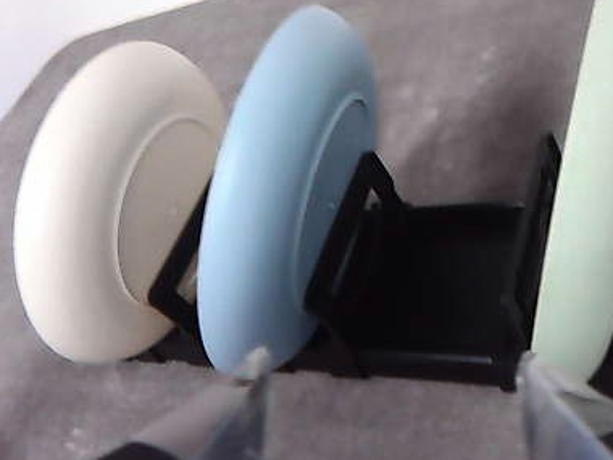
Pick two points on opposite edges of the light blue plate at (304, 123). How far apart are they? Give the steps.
Physical size ≈ 17.7 cm
Edges: (223, 371), (340, 18)
Size in the image = √((340 - 223)² + (371 - 18)²) = 372 px
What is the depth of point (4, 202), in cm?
78.3
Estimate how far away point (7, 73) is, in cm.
107.9
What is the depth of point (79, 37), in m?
0.984
